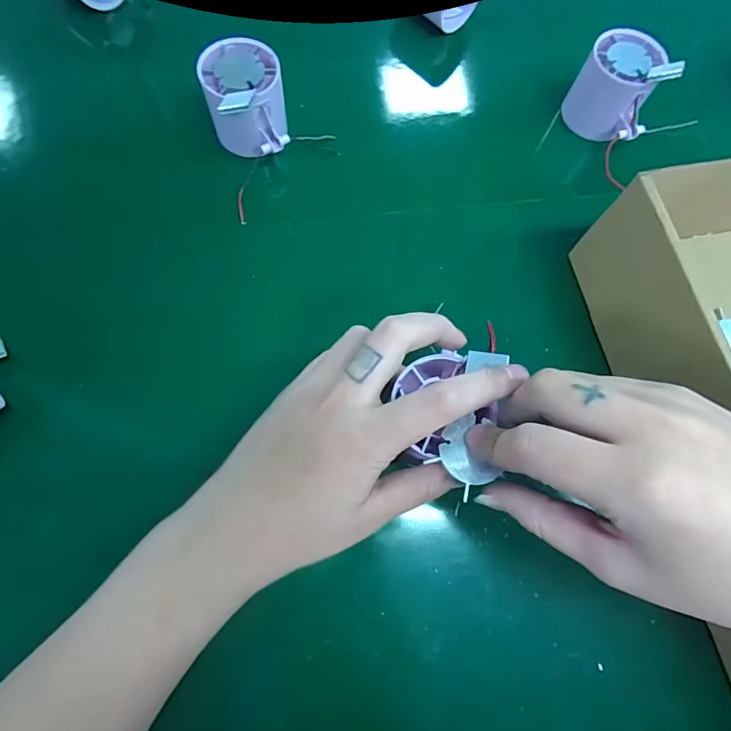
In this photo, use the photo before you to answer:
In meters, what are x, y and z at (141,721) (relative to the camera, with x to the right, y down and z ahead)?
(-0.096, 0.153, 0.195)

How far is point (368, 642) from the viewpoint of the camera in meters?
0.242

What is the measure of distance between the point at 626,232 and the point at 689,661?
237 mm

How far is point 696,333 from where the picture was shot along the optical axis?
0.225 meters

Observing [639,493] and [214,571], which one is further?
[214,571]

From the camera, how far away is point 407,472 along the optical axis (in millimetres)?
226

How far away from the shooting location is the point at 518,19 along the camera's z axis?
0.799m

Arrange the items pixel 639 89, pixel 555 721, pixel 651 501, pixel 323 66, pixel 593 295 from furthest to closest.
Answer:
pixel 323 66 → pixel 639 89 → pixel 593 295 → pixel 555 721 → pixel 651 501

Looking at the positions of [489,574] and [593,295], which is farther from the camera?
[593,295]

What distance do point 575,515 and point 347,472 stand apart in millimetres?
94

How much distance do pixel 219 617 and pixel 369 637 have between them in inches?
3.36

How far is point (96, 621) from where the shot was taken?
194 millimetres

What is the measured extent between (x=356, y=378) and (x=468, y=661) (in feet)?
0.537

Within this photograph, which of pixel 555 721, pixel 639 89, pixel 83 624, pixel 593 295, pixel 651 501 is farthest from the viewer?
pixel 639 89

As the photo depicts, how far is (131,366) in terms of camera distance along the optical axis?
2.085 ft

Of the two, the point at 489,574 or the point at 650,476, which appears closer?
the point at 650,476

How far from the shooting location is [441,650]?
0.792 ft

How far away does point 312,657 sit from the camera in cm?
23.6

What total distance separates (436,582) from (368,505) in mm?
78

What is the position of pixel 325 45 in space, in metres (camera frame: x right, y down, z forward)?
(-0.040, -0.314, 0.446)

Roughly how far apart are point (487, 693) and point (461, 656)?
0.067 ft

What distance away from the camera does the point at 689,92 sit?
72.0cm

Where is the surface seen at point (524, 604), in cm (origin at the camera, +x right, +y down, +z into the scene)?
(8.7, 13.0, 24.8)
